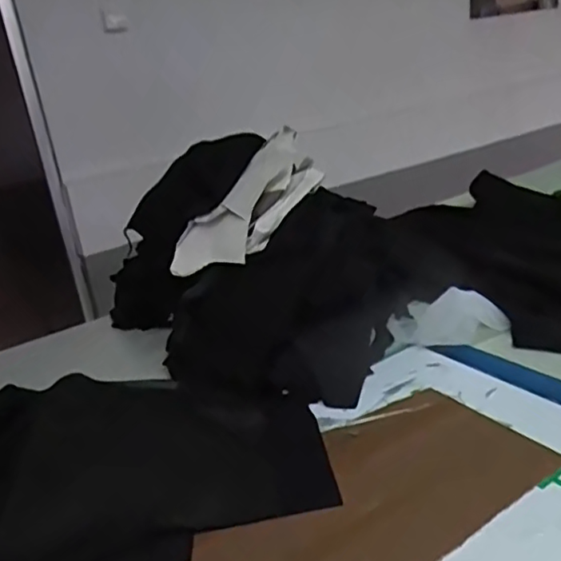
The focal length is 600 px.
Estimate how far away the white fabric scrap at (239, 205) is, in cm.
71.6
